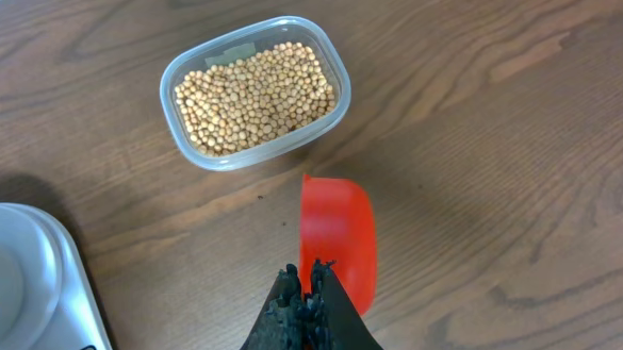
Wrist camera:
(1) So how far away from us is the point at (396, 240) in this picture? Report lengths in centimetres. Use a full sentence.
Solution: In this image, the depth of the point at (396, 240) is roughly 34.7 centimetres.
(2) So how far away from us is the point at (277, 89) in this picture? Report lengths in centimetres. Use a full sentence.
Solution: In this image, the depth of the point at (277, 89) is roughly 32.3 centimetres.
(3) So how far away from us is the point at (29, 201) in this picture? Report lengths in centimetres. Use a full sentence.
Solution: In this image, the depth of the point at (29, 201) is roughly 33.3 centimetres.
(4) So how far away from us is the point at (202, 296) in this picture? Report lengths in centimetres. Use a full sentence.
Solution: In this image, the depth of the point at (202, 296) is roughly 32.2 centimetres.
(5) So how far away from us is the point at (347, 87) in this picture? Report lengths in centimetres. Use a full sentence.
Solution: In this image, the depth of the point at (347, 87) is roughly 30.4 centimetres.
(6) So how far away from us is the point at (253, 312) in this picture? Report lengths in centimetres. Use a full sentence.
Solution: In this image, the depth of the point at (253, 312) is roughly 32.1 centimetres.
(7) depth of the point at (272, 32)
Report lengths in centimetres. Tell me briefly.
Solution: The depth at the point at (272, 32) is 32.0 centimetres.
